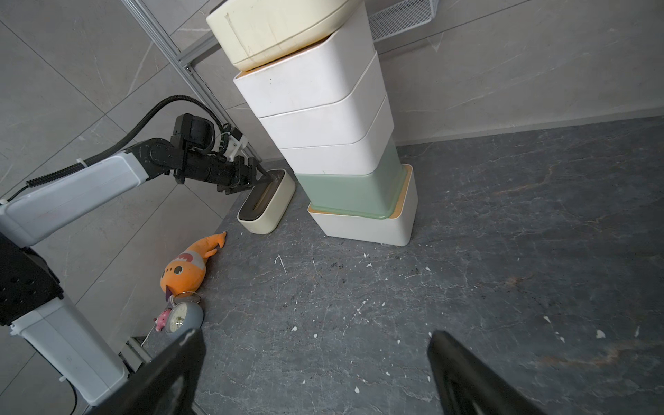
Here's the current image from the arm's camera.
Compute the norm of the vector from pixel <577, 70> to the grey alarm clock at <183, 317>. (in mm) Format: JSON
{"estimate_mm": 952}
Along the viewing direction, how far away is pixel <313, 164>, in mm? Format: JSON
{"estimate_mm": 390}
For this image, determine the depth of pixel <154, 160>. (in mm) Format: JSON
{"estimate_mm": 408}
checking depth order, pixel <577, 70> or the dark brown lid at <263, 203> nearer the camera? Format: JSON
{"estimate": "pixel <577, 70>"}
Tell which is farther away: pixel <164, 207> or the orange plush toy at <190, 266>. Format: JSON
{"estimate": "pixel <164, 207>"}
